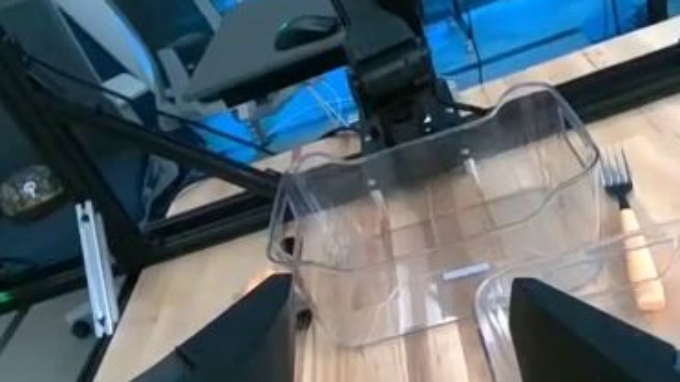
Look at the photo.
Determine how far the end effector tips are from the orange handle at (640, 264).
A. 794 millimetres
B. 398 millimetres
B
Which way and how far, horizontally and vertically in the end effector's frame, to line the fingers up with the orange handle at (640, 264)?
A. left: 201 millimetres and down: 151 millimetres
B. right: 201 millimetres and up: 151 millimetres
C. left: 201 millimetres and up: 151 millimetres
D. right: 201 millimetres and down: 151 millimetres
D
